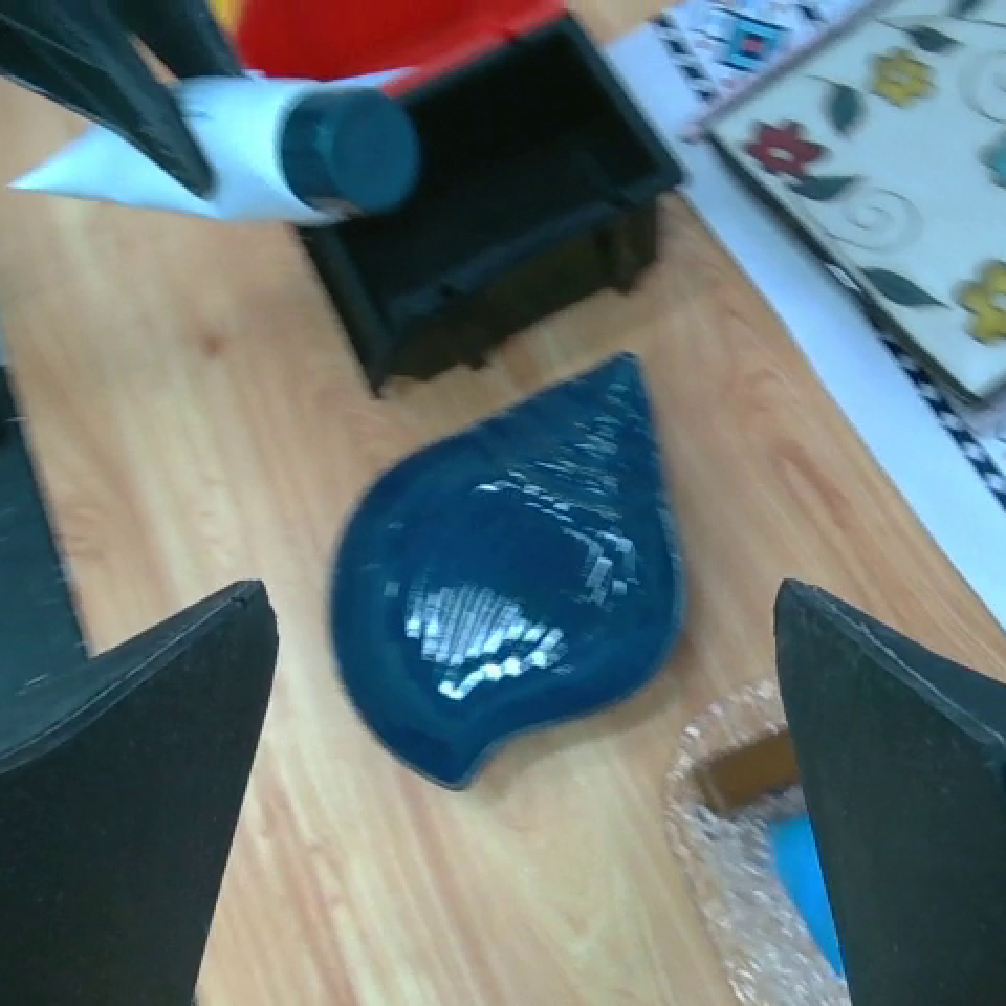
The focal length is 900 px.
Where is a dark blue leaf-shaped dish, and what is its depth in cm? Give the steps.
Location: (506, 581)
Endpoints: (341, 667), (667, 509)
Apparent span = sqrt((667 - 341)^2 + (667 - 509)^2) = 362 px
Physical span: about 16.5 cm
Distance = focal length * physical span / apparent span = 900 * 16.5 / 362 = 41.0 cm
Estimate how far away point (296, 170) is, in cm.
20.2
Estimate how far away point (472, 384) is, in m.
0.479
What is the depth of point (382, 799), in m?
0.418
